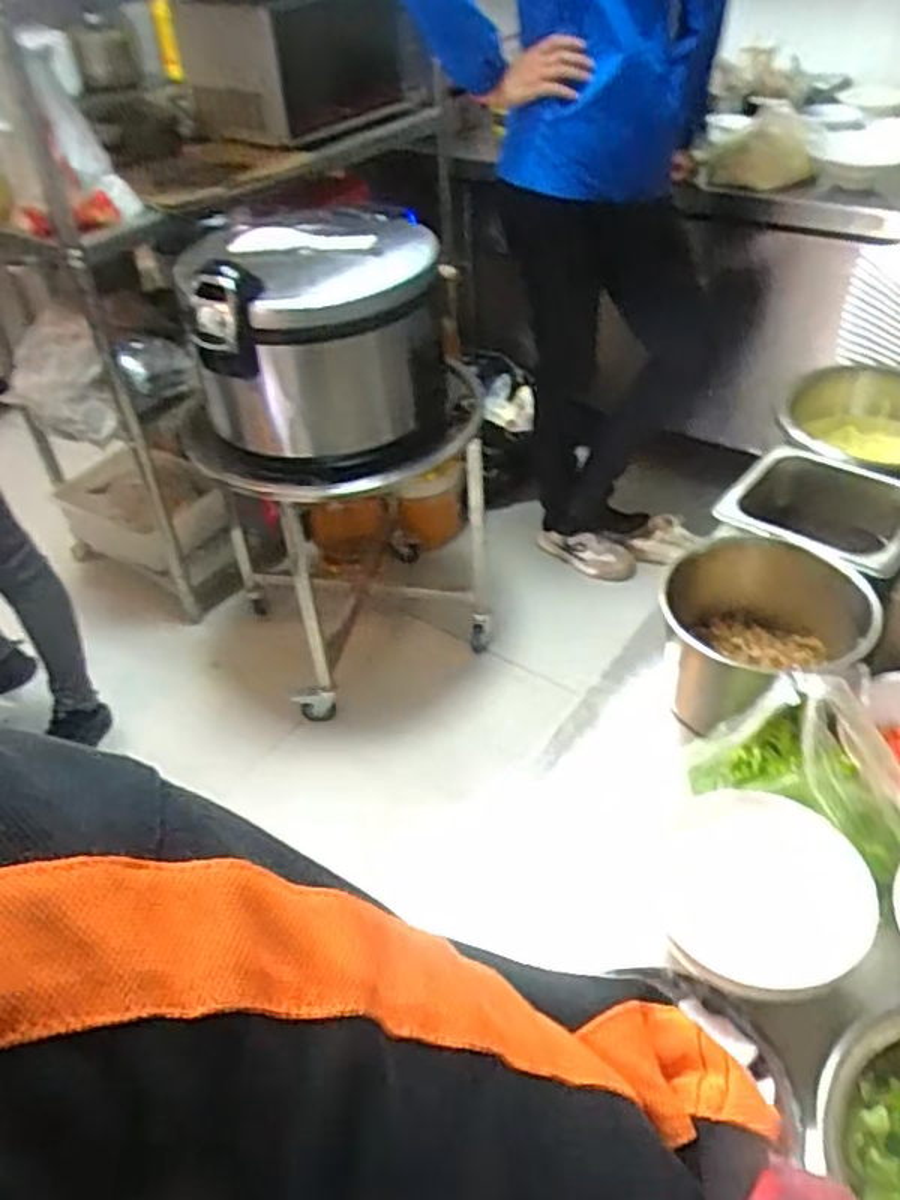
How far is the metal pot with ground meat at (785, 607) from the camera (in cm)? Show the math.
Edges: (661, 610), (884, 611)
Real span ≈ 20.8 cm
Span in pixels = sqrt((884 - 661)^2 + (611 - 610)^2) = 223 px
Focal length ≈ 860 px
Distance = focal length * real span / span in pixels = 860 * 20.8 / 223 = 80.2 cm
